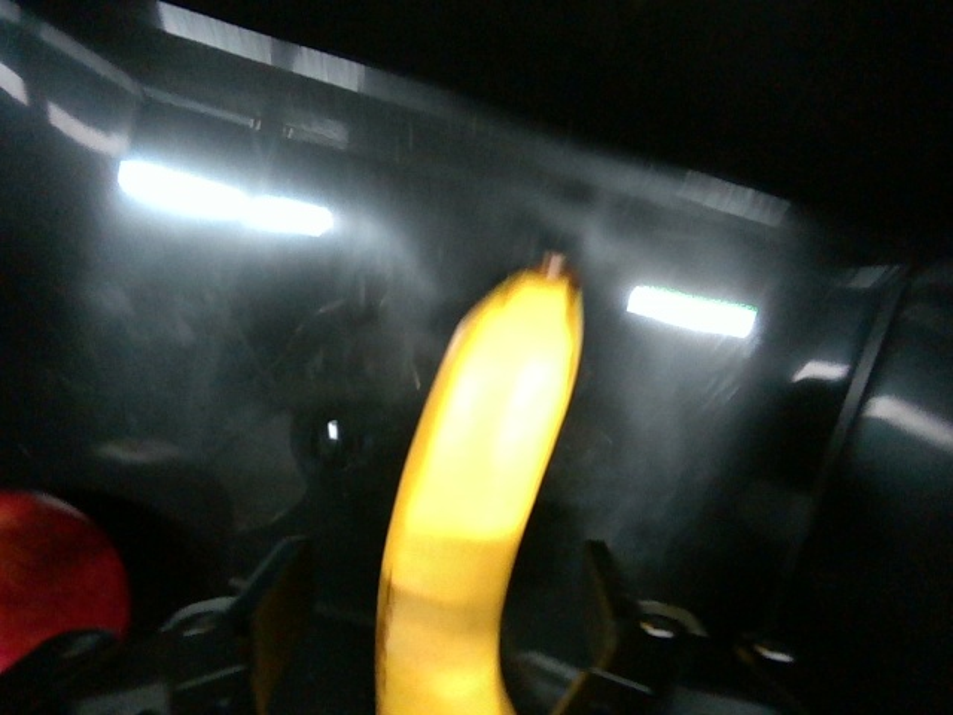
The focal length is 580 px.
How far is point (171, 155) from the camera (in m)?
0.171
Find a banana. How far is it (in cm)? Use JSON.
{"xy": [495, 410], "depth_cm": 13.2}
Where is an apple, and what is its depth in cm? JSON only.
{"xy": [64, 584], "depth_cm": 14.9}
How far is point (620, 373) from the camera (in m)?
0.173
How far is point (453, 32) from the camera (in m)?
0.142
